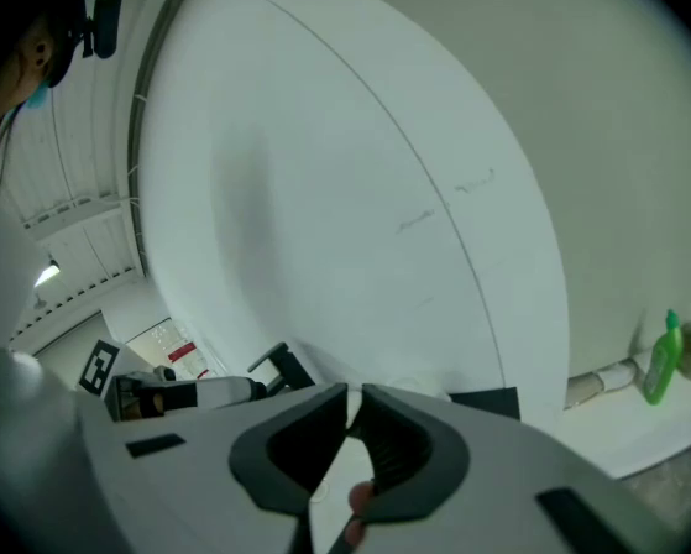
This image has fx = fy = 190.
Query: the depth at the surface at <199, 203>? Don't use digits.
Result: Forty-six centimetres
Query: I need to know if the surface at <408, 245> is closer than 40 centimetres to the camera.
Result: Yes
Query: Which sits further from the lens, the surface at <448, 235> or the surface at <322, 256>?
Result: The surface at <322, 256>
